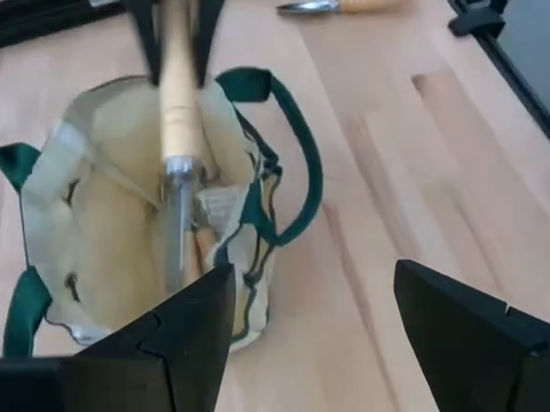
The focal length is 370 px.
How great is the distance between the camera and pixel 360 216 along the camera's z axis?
349mm

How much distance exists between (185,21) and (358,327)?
0.835 ft

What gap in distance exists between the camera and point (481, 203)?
0.340 metres

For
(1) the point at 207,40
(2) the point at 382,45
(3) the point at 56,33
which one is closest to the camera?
(1) the point at 207,40

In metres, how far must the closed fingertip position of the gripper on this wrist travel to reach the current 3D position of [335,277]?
0.225

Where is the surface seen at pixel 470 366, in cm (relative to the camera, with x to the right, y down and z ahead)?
(3.8, 3.1, 7.1)

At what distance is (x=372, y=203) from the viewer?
35.4 centimetres

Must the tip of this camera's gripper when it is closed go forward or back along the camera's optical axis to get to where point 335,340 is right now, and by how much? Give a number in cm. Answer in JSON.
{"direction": "forward", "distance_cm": 19.4}

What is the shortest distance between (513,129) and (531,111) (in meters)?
0.031

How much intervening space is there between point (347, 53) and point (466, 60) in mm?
135

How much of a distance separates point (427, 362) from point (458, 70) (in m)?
0.413

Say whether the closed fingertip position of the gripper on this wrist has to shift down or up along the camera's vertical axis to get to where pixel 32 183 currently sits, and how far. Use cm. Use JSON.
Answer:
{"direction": "up", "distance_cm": 3.4}

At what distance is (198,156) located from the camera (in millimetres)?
165

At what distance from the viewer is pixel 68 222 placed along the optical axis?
0.258 metres

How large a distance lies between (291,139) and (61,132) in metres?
0.220

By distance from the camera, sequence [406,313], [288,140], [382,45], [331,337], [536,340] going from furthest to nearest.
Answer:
[382,45] → [288,140] → [331,337] → [406,313] → [536,340]

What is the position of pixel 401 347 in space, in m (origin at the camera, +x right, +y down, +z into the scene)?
(0.102, 0.114, 0.295)

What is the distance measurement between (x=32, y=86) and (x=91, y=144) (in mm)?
307

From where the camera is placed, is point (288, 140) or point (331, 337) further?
point (288, 140)

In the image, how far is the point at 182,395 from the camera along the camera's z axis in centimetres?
6.6

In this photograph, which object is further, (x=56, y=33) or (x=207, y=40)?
(x=56, y=33)

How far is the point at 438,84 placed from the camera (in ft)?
1.336

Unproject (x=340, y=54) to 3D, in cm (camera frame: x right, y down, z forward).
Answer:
(7.9, -18.2, 44.4)

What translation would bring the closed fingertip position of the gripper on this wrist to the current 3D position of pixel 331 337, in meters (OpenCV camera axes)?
(0.036, 0.089, 0.196)

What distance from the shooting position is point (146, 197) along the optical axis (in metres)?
0.332

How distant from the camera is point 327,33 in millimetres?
463

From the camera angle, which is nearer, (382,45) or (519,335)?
(519,335)
